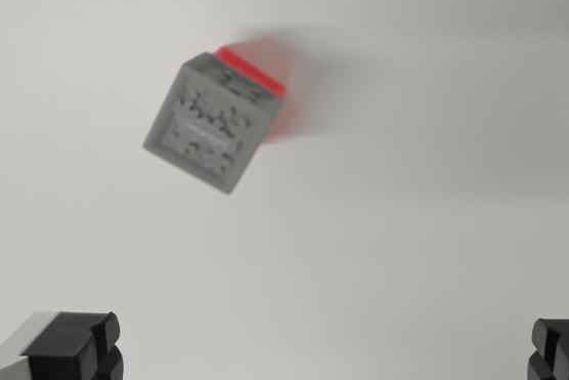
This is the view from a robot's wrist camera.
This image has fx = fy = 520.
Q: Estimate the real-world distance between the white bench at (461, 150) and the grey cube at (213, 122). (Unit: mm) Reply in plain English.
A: Straight-line distance, the white bench at (461, 150) to the grey cube at (213, 122): 198 mm.
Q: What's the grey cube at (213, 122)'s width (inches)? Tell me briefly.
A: For the grey cube at (213, 122), the width is 2 in.
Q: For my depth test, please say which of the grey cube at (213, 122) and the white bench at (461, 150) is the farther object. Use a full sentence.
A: Comparing the white bench at (461, 150) and the grey cube at (213, 122), the more distant object is the white bench.
